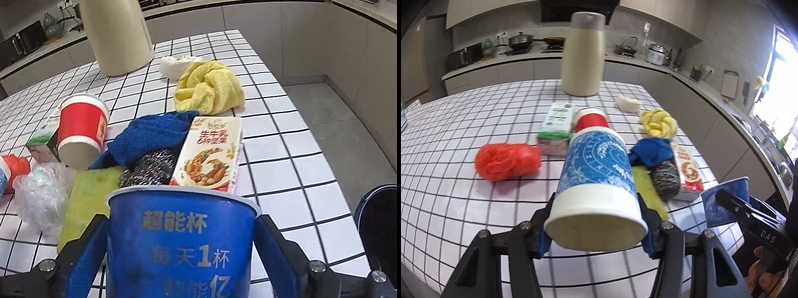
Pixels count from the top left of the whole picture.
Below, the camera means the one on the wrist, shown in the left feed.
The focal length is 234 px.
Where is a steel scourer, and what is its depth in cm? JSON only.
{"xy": [148, 168], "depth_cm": 19.4}
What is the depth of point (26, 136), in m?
0.383
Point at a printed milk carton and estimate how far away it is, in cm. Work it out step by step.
Location: (209, 154)
Opposite edges: (182, 147), (239, 156)
Apparent span = sqrt((239 - 182)^2 + (156 - 147)^2) = 58 px
Real span ≈ 5.1 cm
Distance = focal length * real span / apparent span = 234 * 5.1 / 58 = 20.6 cm
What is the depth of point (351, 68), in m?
1.235
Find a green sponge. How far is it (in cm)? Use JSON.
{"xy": [89, 198], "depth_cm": 20.6}
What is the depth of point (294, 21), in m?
1.357
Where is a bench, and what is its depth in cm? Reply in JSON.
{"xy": [293, 160], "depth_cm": 21.2}
